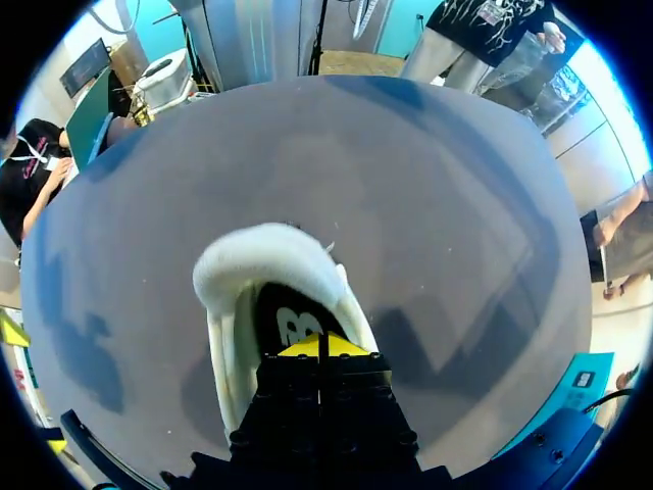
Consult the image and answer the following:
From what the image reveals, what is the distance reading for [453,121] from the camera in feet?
0.805

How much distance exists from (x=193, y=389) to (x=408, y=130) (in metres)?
0.367

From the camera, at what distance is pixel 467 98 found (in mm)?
278

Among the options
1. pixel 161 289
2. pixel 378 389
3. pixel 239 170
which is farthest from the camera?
pixel 239 170

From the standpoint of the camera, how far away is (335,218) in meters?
0.188

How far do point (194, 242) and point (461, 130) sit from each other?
1.244 feet

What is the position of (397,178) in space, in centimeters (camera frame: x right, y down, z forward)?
(7.5, -7.4, 20.5)

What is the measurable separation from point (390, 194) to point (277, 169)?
0.112 metres

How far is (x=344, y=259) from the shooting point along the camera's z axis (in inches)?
7.11

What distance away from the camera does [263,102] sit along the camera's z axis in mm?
216

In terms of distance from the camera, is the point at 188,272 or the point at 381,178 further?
the point at 381,178

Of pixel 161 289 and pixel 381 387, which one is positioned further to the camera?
pixel 161 289

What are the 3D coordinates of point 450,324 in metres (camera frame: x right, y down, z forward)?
(0.122, 0.073, 0.176)

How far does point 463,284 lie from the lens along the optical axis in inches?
7.35

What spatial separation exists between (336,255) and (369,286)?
39 mm

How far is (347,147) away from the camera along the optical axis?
0.208 metres

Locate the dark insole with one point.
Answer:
[291,320]

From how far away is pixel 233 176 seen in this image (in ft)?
0.620
